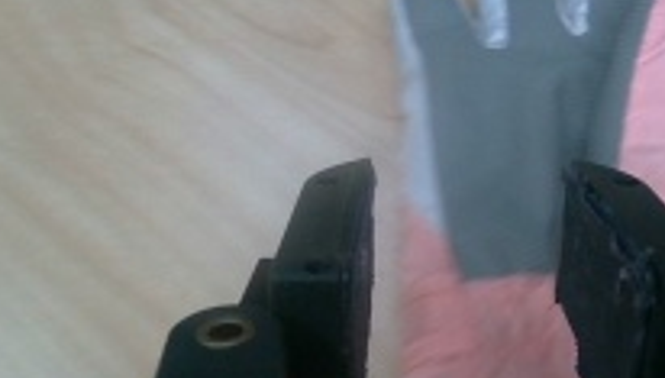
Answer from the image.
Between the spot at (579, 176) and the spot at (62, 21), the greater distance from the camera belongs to the spot at (62, 21).
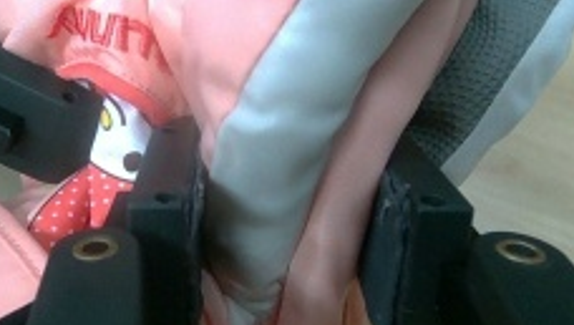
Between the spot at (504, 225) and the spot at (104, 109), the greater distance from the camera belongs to the spot at (504, 225).
